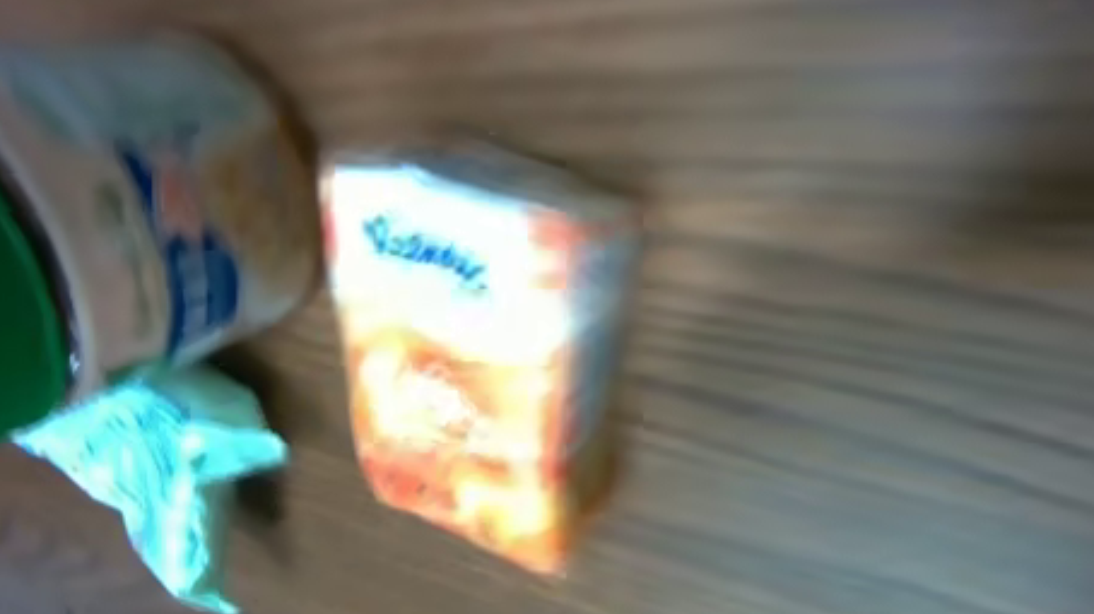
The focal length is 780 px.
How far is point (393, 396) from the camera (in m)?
0.15
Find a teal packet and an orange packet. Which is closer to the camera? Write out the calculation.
Teal packet: at (157, 446), depth ≈ 19.3 cm
Orange packet: at (480, 246), depth ≈ 12.7 cm
Compare the depths: 12.7 < 19.3
Answer: orange packet
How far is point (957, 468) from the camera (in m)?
0.14
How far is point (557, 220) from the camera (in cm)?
12.3
